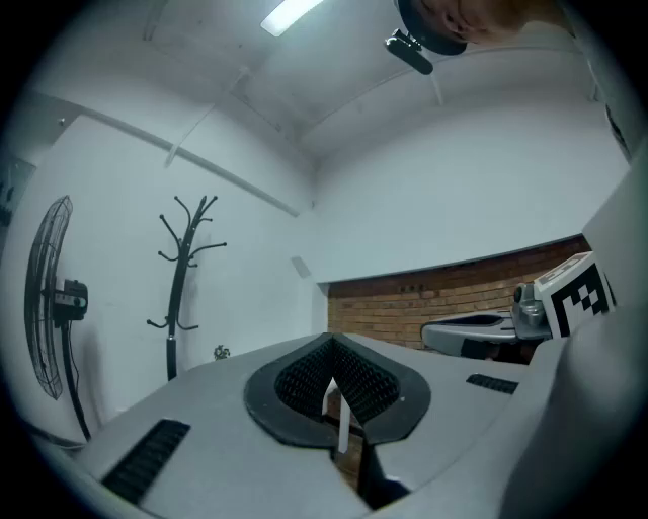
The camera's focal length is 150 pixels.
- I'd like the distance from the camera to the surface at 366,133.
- 1.57 m
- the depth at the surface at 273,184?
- 1.36 m
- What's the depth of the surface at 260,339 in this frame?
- 1.04 m
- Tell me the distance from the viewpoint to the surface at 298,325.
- 1.35 m
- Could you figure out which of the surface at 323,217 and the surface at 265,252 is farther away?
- The surface at 323,217
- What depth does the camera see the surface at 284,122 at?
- 1.52 m
